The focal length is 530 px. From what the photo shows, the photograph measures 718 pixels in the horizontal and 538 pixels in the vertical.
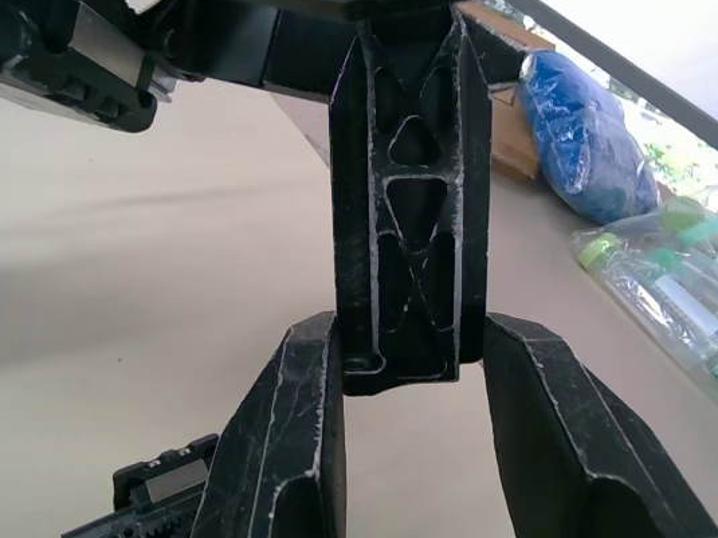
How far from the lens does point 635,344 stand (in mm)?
393

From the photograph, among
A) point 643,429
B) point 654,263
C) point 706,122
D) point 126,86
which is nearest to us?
point 643,429

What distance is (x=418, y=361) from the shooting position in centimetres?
9.3

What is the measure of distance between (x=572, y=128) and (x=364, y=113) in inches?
16.82

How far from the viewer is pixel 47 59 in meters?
0.095

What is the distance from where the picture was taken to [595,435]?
6.2 cm

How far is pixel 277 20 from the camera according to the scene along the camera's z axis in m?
0.118

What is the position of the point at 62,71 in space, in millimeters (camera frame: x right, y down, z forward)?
(-56, -37, 99)

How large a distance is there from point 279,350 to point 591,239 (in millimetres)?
430

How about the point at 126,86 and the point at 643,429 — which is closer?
the point at 643,429

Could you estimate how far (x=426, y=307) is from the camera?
0.089 meters

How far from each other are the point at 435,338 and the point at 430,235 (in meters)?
0.018

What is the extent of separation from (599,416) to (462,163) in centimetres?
4.2

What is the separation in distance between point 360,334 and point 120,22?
0.263 ft

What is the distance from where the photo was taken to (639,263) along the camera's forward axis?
42.9cm

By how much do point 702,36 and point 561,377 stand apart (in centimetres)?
84.1

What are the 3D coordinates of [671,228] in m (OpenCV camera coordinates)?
(0.284, -0.037, 0.464)

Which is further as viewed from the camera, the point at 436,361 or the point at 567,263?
the point at 567,263

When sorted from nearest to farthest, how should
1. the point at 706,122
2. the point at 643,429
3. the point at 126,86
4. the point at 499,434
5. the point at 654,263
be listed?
the point at 643,429, the point at 499,434, the point at 126,86, the point at 654,263, the point at 706,122

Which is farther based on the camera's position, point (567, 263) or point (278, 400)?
point (567, 263)

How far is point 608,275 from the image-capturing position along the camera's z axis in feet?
1.402

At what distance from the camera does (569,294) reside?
1.346 feet

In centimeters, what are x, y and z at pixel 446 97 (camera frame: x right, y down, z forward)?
(1.4, -2.8, 8.5)
